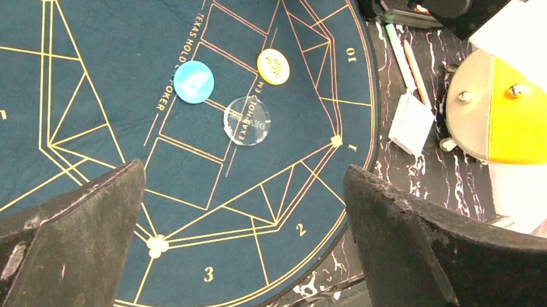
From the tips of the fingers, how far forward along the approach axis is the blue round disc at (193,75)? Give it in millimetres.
218 millimetres.

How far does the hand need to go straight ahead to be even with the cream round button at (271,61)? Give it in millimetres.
275 millimetres.

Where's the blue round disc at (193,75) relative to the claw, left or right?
Left.

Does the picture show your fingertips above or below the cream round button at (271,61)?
Below.

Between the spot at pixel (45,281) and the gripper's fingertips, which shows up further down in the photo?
The spot at pixel (45,281).

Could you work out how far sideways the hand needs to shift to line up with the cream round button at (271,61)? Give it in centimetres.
3.7 centimetres to the right.

